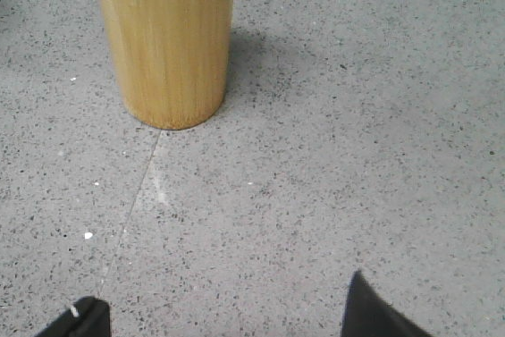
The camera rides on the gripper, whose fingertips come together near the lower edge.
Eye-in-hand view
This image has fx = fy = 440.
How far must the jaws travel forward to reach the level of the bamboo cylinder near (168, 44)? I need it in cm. 17.1 cm
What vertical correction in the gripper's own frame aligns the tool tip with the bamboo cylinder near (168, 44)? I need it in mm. up by 68 mm
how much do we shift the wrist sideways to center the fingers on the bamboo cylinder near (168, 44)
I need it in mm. left by 32 mm
